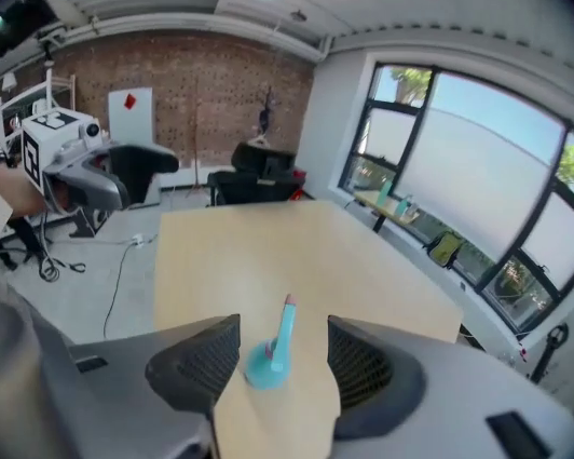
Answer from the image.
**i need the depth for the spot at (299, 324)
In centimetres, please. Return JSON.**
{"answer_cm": 36.4}

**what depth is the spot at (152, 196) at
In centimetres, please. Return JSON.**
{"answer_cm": 190.9}

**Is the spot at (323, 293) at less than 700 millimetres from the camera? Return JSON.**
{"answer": true}

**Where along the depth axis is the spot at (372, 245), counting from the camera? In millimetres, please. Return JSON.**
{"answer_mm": 743}

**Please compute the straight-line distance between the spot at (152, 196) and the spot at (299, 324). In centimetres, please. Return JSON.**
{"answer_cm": 258.6}

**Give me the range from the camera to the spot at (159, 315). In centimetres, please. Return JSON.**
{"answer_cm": 29.0}

